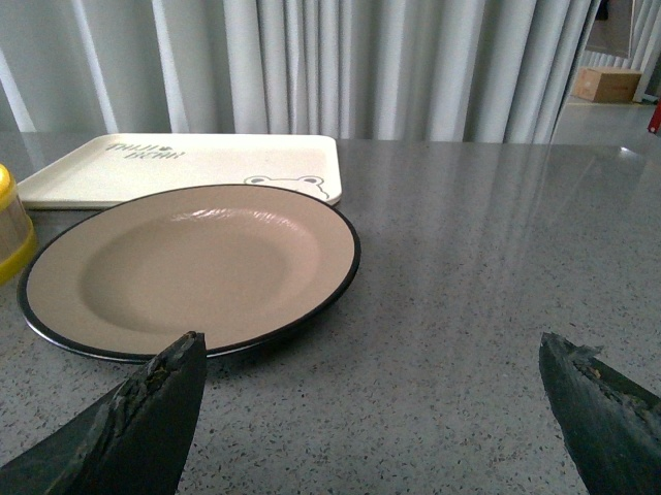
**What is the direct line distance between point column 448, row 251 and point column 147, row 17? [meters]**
About 0.611 m.

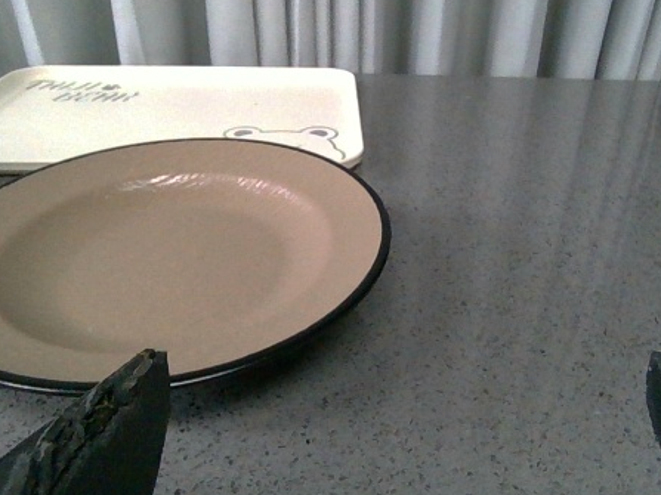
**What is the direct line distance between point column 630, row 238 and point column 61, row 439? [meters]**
About 0.384 m.

